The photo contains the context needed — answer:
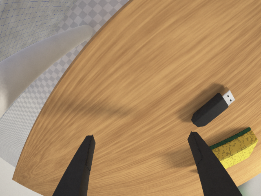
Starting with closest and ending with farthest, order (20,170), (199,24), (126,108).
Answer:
1. (199,24)
2. (126,108)
3. (20,170)

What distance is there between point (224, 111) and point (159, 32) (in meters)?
0.109

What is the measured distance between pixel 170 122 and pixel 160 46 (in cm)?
7.5

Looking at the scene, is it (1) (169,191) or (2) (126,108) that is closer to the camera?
(2) (126,108)

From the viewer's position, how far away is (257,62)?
8.3 centimetres

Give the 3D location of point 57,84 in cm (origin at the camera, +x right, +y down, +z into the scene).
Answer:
(-6.2, -1.1, 10.1)

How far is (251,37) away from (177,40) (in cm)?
7.2

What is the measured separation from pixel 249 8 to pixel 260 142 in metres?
0.276

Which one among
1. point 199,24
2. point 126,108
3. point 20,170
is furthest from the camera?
point 20,170

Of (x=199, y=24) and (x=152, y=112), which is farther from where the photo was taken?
(x=152, y=112)

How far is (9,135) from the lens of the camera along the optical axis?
138.7cm

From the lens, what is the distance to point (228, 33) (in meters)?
0.073

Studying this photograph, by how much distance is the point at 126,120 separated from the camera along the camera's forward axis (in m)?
0.123

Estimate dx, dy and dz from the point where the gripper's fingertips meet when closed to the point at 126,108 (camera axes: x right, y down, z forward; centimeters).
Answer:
(-1.3, -2.3, 1.4)

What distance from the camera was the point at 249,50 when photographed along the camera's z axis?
7.8cm

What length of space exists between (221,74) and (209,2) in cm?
6.0

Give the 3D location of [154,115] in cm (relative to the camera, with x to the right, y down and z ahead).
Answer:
(2.2, 1.7, 12.0)

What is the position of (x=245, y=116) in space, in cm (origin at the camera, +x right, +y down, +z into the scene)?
(14.8, 2.4, 12.5)

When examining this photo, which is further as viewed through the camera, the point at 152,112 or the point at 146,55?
the point at 152,112

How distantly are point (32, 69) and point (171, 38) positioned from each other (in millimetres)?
296

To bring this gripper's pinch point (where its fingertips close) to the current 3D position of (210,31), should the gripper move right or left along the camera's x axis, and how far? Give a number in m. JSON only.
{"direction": "right", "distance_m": 0.047}

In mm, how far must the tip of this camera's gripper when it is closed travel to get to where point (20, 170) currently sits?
445

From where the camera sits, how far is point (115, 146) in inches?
5.87

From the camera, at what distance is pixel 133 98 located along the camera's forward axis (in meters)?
0.109

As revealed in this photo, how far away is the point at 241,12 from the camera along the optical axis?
0.199 ft

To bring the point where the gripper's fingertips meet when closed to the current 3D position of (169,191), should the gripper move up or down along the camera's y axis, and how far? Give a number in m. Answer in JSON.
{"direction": "down", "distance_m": 0.230}

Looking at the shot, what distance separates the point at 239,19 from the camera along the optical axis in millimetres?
65
